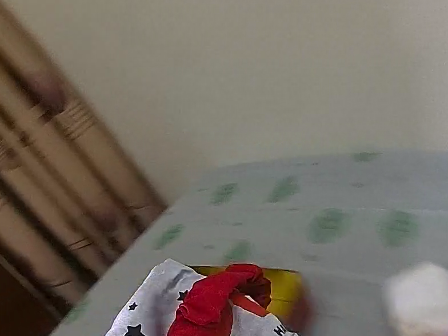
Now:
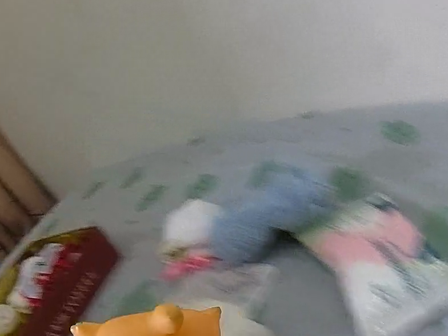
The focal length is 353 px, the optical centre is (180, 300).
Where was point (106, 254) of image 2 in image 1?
[304, 311]
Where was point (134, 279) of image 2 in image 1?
out of view
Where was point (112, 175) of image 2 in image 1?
[247, 178]
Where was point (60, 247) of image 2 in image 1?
hidden
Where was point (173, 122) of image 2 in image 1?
[335, 128]
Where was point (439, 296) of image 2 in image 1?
out of view
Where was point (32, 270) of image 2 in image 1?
hidden
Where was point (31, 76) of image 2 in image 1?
[145, 48]
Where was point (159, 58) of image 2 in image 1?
[334, 50]
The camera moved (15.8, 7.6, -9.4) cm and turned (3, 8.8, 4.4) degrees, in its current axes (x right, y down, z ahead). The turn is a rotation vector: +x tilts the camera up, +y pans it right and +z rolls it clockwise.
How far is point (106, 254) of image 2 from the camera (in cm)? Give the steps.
In image 1: (304, 311)
Lens distortion: too large to triangulate
Estimated depth ≈ 42.2 cm
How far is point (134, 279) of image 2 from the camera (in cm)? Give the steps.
In image 1: out of view, so can't triangulate
Estimated depth ≈ 39.0 cm
